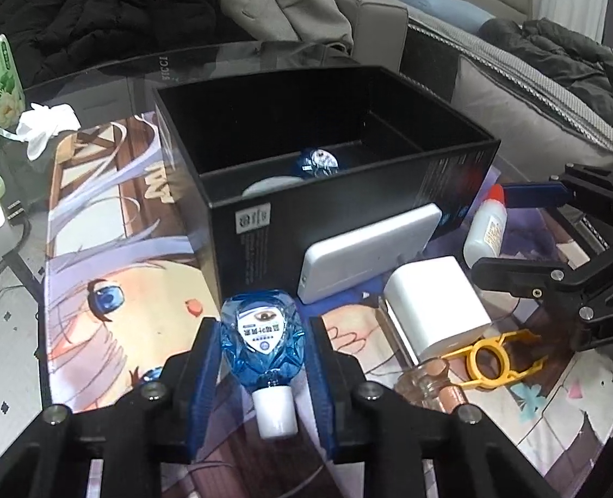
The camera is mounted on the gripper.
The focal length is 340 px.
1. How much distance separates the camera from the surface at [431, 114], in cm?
Approx. 21cm
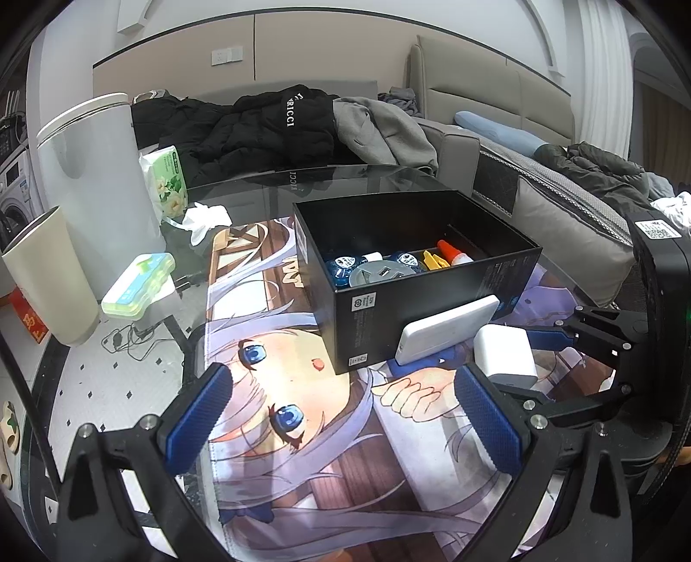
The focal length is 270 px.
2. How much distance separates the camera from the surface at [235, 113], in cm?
Approx. 86cm
